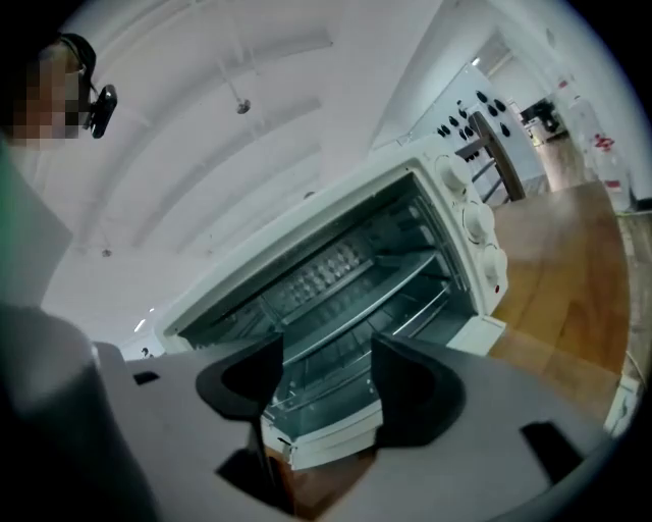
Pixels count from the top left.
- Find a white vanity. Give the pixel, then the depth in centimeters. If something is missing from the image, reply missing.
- missing
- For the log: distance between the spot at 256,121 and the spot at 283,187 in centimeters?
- about 264.3 cm
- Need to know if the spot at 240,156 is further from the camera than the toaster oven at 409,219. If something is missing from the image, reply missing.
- yes
